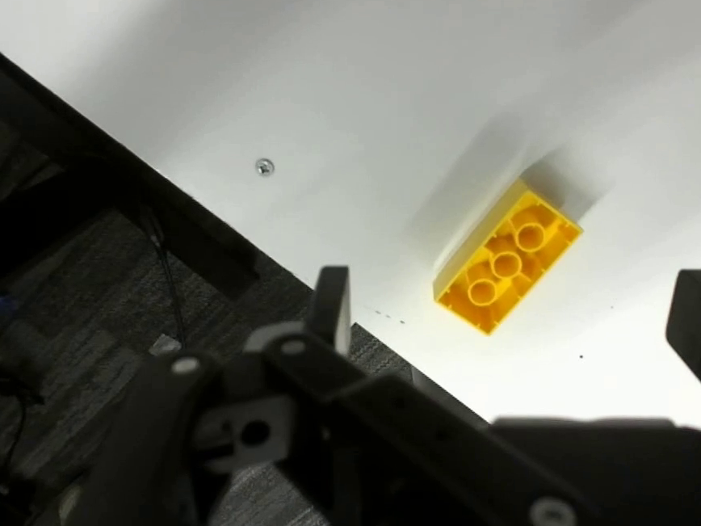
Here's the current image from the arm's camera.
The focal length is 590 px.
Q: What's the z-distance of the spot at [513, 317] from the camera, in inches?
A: 11.2in
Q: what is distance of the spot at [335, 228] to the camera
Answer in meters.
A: 0.273m
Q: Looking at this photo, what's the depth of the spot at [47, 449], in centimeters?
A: 138.7cm
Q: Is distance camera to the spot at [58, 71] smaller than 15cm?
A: no
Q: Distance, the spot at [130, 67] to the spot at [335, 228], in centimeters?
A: 10.8cm
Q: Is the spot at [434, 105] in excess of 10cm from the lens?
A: yes
